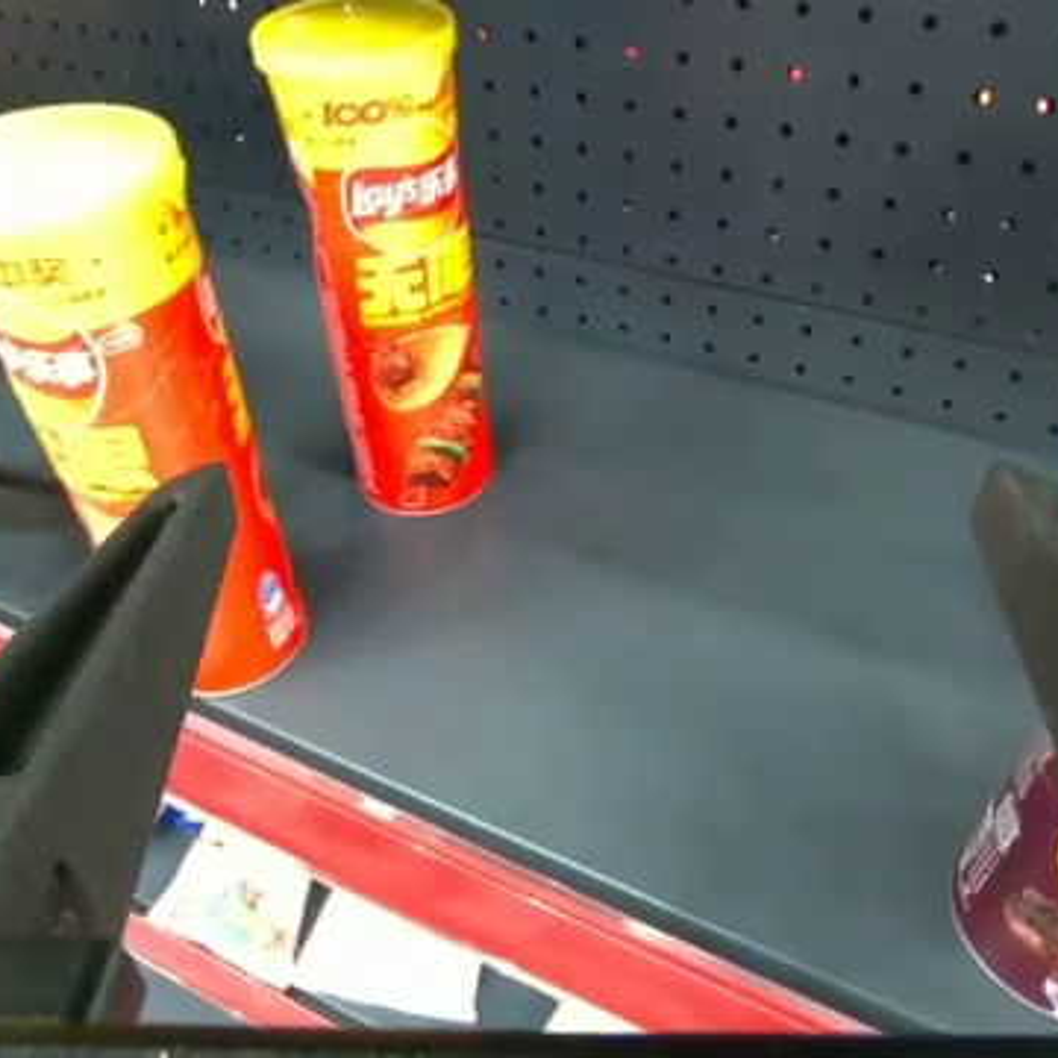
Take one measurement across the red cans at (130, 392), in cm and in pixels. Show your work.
True size ≈ 6.2 cm
Edge pixels: (40, 442), (229, 340)
Apparent size = √((229 - 40)² + (442 - 340)²) = 215 px
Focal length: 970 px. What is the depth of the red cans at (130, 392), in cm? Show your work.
Depth = focal length · true size / apparent size = 970 · 6.2 / 215 = 28.0 cm
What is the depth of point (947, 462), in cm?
46.7
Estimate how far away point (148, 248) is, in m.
0.252
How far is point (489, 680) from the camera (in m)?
0.385
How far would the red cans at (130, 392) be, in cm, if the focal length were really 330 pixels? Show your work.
Depth = focal length · true size / apparent size = 330 · 6.2 / 215 = 9.5 cm
